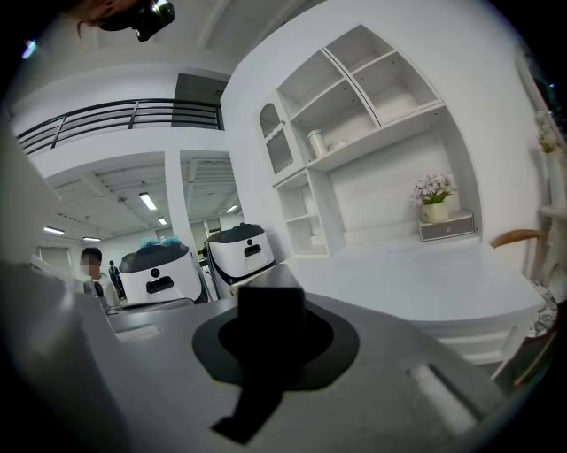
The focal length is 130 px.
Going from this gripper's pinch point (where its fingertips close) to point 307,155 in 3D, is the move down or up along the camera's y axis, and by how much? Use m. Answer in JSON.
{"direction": "up", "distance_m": 0.445}

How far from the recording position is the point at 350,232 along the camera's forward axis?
0.789 m

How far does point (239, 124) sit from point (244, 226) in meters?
1.479

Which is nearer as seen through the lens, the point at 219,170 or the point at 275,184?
the point at 275,184

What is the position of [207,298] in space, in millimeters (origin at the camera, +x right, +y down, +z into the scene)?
(-528, 533, 816)

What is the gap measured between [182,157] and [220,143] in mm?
618

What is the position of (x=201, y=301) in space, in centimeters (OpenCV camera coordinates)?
(-53.7, 51.9, 74.8)

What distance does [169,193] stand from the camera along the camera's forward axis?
4.368 feet

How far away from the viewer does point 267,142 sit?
829 millimetres

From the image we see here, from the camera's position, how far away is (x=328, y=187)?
798 mm

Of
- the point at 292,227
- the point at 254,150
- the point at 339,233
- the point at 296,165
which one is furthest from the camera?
the point at 254,150

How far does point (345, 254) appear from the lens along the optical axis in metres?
0.650

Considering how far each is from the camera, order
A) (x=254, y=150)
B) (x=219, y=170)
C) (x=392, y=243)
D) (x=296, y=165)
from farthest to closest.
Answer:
(x=219, y=170)
(x=254, y=150)
(x=296, y=165)
(x=392, y=243)

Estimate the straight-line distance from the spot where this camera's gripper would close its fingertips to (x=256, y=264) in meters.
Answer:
1.045

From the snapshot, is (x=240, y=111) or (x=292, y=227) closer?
(x=292, y=227)

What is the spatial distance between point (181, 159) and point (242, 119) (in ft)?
3.649

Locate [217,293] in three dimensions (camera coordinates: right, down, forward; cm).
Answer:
(-62.3, 67.4, 114.8)

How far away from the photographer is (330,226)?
72.6cm

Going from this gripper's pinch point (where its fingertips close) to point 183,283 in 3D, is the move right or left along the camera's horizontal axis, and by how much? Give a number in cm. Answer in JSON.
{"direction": "left", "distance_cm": 59.2}

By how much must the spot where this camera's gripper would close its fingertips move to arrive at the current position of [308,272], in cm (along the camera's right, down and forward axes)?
(12.9, 16.2, 46.9)

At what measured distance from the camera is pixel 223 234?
3.532 ft

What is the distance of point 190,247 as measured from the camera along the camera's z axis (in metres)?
1.403

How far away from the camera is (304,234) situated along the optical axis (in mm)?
975

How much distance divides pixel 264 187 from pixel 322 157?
35.42 inches

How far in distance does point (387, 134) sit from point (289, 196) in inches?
26.77

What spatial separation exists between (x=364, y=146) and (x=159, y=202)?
14.593 ft
